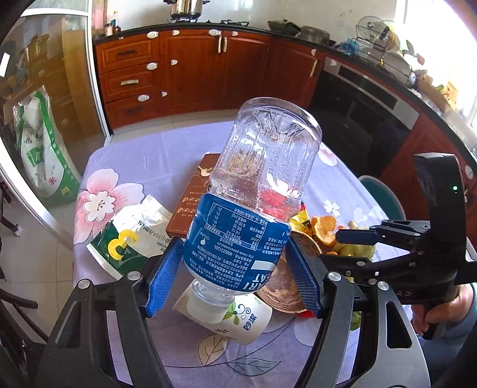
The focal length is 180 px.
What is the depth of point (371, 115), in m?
0.593
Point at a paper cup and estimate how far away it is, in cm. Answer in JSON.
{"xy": [244, 319], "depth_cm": 13.6}
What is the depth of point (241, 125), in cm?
10.6
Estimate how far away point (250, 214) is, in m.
0.090
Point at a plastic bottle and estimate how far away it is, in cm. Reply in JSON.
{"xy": [253, 215], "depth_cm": 9.0}
